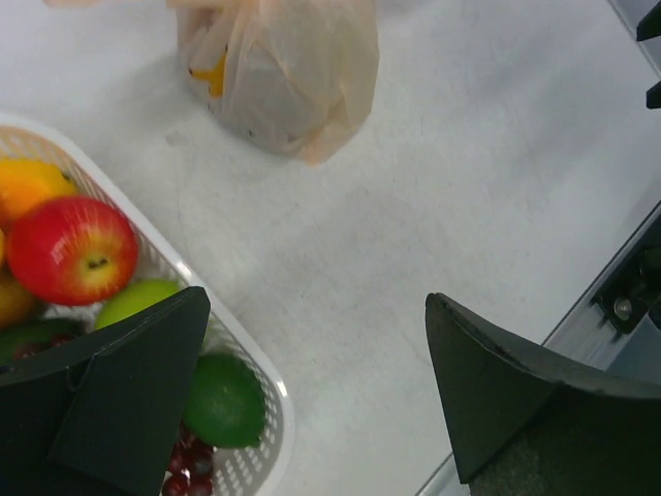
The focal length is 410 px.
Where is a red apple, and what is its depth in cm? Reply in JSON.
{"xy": [72, 248], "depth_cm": 27.0}
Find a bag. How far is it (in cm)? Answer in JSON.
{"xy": [283, 69], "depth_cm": 31.6}
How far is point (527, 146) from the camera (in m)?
0.517
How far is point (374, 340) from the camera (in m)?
0.433
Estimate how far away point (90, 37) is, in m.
0.383
